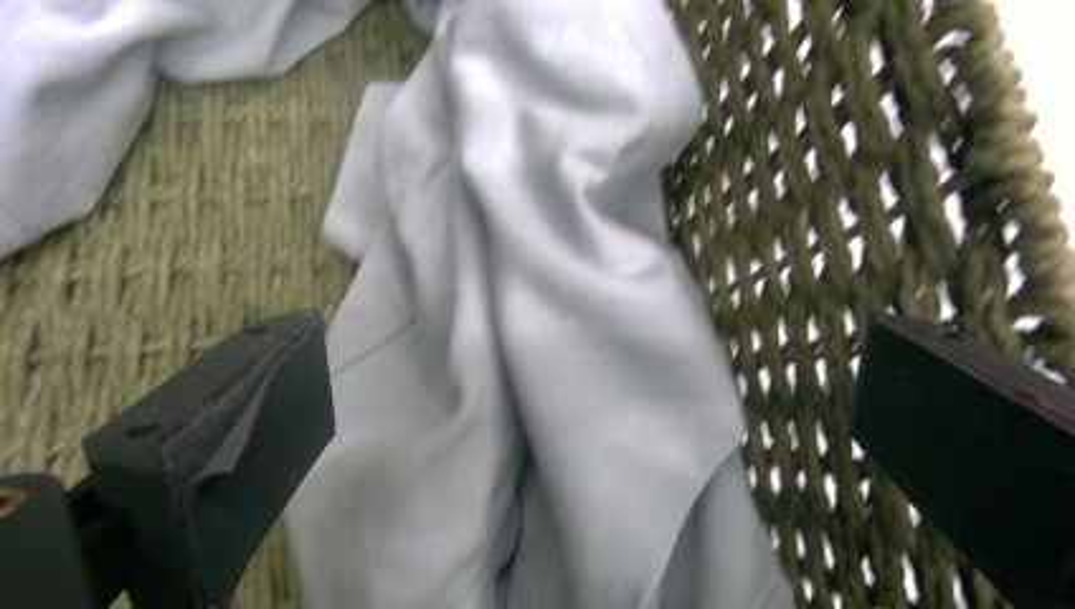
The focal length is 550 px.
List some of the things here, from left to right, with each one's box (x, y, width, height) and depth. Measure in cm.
1. green woven basket: [0, 0, 1075, 609], 11.8 cm
2. light gray cloth: [0, 0, 370, 259], 13.7 cm
3. light gray cloth: [289, 0, 502, 609], 11.4 cm

